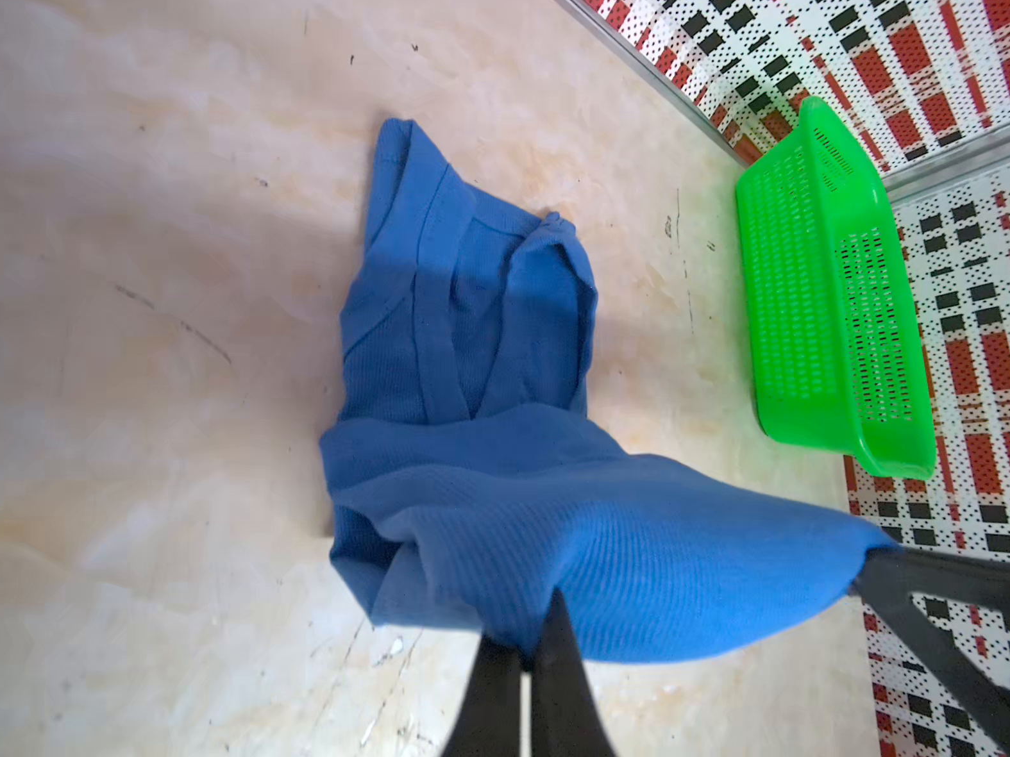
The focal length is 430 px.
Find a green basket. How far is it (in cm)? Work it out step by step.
Location: (839, 370)
Edges: (800, 109), (850, 454)
Size in the image = sqrt((850 - 800)^2 + (454 - 109)^2) = 349 px
True size ≈ 32.5 cm
Depth = focal length * true size / size in the image = 430 * 32.5 / 349 = 40.0 cm
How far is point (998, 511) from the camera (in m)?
0.512
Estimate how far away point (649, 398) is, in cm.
36.5
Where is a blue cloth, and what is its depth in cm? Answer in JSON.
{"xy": [454, 325], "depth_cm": 25.6}
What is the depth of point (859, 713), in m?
0.506
